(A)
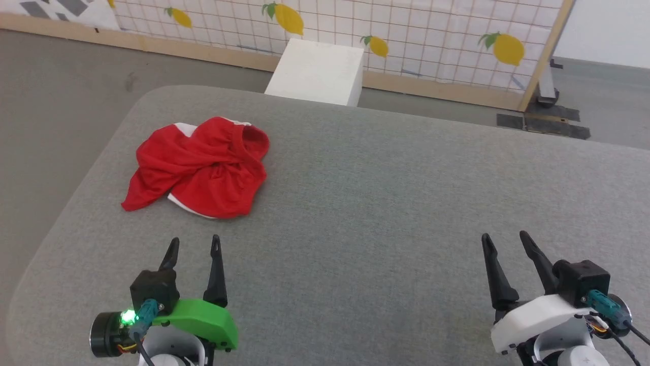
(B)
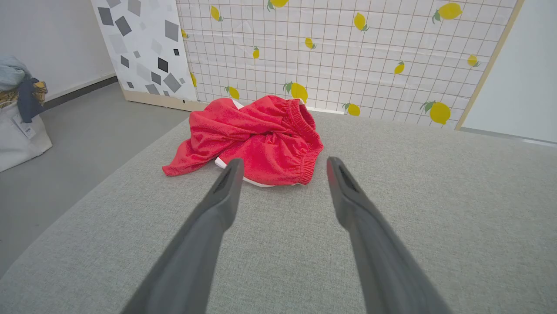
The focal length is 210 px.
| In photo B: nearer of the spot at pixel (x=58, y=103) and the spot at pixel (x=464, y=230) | spot at pixel (x=464, y=230) |
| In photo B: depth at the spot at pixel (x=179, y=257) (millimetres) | 60 |
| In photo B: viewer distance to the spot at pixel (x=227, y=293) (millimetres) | 183 |
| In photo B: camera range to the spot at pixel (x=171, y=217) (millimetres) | 244 |
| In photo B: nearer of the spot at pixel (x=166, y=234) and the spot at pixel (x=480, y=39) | spot at pixel (x=166, y=234) |
